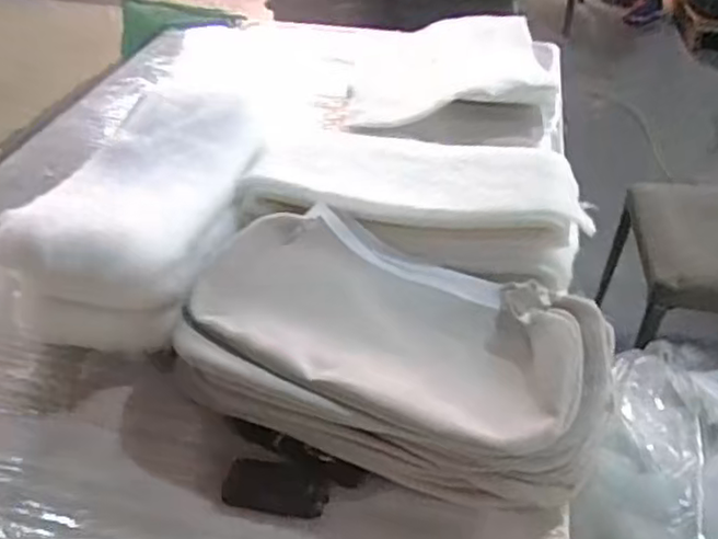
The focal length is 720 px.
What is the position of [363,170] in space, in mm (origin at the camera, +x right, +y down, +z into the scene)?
(7, -146, 1056)

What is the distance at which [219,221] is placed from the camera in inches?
38.28

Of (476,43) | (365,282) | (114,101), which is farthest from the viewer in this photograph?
(476,43)

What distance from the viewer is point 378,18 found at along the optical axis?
2.325 meters

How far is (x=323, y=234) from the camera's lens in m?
0.944

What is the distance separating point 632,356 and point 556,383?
0.755 metres

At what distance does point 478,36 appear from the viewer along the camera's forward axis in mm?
1639

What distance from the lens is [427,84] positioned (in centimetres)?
149.3

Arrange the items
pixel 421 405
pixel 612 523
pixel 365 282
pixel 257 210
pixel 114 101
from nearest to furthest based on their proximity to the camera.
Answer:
pixel 421 405, pixel 365 282, pixel 257 210, pixel 612 523, pixel 114 101

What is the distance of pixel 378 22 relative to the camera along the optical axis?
2327 millimetres

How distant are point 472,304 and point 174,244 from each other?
37.6 centimetres

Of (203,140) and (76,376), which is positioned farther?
(203,140)

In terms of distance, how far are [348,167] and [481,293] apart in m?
0.285

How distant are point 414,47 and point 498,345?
1016 millimetres

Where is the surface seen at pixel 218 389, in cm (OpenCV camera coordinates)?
(-15.0, 12.8, 76.6)

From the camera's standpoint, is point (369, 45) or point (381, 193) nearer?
point (381, 193)

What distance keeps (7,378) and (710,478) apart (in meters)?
1.111

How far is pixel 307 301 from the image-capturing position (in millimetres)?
877

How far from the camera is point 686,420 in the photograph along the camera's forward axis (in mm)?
1272

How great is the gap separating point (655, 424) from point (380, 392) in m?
0.747

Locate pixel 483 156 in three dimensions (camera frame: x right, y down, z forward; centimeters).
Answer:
(18.4, -16.8, 106.3)

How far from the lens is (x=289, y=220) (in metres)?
0.929
